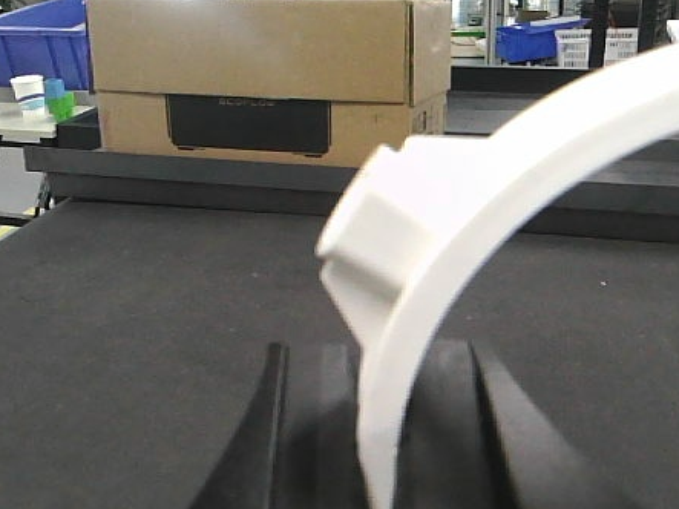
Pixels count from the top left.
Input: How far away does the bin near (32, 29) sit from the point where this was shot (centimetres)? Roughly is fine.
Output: Roughly 167 cm.
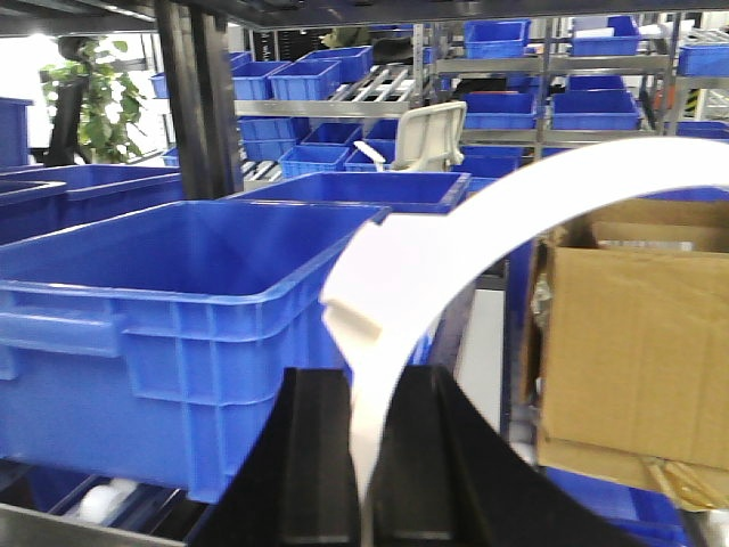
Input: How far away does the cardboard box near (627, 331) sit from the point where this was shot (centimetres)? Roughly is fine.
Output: Roughly 42 cm.
